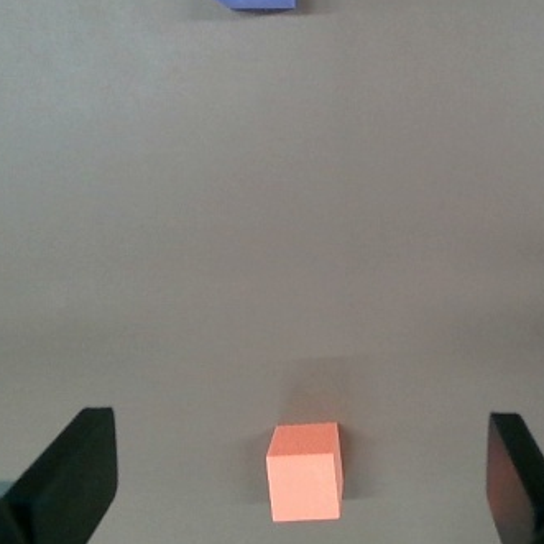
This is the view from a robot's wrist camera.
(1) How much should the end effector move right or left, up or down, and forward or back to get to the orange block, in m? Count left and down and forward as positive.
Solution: +0.027, +0.223, +0.377
